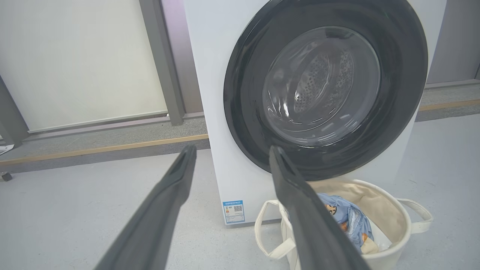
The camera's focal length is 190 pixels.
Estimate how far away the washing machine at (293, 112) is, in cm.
48.3
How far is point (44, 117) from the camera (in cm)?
123.3
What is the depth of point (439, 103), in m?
1.246
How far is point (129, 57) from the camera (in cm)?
112.5
